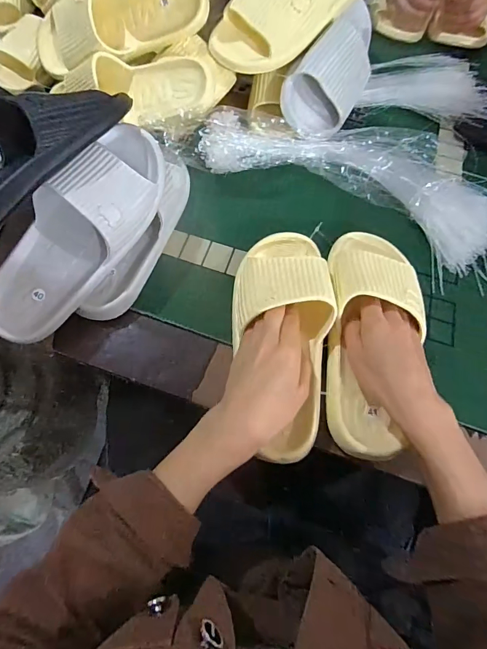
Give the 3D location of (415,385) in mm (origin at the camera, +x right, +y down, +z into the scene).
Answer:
(150, 51, 366)

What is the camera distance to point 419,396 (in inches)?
14.20

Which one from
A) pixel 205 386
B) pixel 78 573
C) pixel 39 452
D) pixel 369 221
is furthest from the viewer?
pixel 39 452

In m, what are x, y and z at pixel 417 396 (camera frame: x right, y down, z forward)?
(0.149, 0.060, 0.360)

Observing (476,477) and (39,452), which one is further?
(39,452)

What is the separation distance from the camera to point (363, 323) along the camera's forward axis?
16.00 inches

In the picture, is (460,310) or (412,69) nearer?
(460,310)

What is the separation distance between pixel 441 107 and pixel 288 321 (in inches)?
18.78

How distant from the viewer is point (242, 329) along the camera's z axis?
0.413 m

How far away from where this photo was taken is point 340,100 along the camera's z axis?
54.4 centimetres

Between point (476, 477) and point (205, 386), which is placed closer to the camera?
point (476, 477)

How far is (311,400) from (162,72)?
1.496ft

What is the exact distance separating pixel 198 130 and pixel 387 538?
547 mm

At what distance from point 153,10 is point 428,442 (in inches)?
23.94

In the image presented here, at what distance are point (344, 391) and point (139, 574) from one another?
243 mm

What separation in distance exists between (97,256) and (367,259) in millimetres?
308

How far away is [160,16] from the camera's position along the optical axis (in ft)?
1.600

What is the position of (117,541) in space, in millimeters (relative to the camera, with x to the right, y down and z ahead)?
(-99, 165, 310)

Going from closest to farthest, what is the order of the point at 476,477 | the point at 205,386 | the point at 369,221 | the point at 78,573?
the point at 78,573
the point at 476,477
the point at 205,386
the point at 369,221

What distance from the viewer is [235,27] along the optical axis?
1.582ft

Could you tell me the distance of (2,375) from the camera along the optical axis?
618 mm

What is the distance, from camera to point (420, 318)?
420 millimetres

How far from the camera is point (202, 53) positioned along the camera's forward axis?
50.2 cm
